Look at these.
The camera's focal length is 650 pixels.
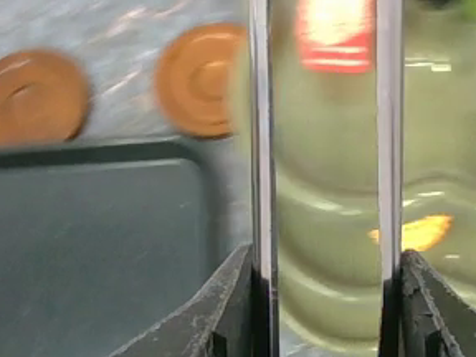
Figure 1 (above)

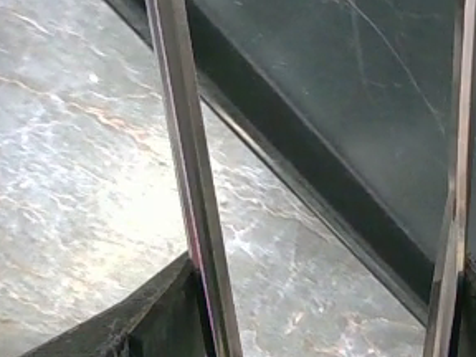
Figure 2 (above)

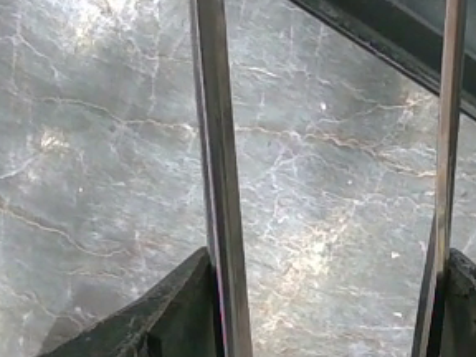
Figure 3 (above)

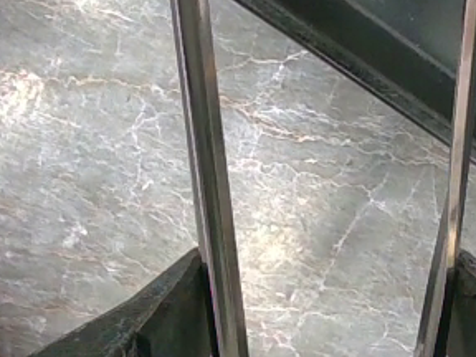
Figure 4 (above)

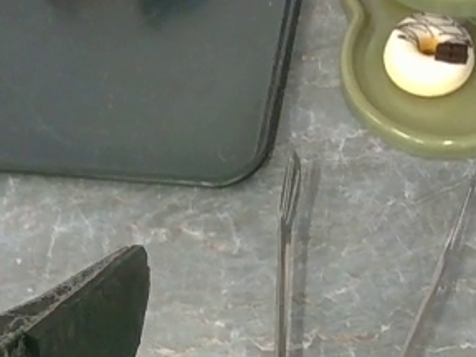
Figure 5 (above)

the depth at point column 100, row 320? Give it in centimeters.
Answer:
around 12.7 centimeters
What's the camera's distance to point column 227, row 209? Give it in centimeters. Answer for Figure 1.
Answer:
around 54.7 centimeters
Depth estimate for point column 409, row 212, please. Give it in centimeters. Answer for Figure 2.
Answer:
around 23.4 centimeters
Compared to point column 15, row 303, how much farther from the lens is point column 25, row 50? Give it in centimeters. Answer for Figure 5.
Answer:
around 10.9 centimeters
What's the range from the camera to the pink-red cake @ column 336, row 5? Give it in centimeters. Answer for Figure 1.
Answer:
around 26.6 centimeters
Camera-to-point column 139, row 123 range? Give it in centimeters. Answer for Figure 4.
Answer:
around 21.2 centimeters
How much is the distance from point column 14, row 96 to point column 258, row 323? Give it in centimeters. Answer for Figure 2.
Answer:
around 11.9 centimeters
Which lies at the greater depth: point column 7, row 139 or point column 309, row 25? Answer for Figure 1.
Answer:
point column 7, row 139
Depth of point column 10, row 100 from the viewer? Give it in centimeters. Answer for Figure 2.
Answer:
around 22.2 centimeters
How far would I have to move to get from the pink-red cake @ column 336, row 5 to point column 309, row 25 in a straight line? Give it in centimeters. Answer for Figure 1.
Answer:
around 1.4 centimeters
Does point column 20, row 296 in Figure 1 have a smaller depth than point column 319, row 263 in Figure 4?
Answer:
no
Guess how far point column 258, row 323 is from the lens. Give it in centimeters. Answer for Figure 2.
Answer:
around 25.4 centimeters
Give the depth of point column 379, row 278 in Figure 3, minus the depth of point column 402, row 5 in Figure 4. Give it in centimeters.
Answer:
5.3 centimeters
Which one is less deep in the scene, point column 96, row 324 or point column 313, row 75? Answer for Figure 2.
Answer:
point column 96, row 324
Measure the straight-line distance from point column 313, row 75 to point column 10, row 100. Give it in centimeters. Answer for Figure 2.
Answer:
around 9.8 centimeters
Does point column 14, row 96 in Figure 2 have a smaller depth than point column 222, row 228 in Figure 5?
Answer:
yes
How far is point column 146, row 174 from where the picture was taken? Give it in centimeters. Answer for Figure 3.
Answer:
around 23.8 centimeters
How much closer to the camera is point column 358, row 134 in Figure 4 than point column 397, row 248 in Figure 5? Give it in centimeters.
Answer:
23.2 centimeters
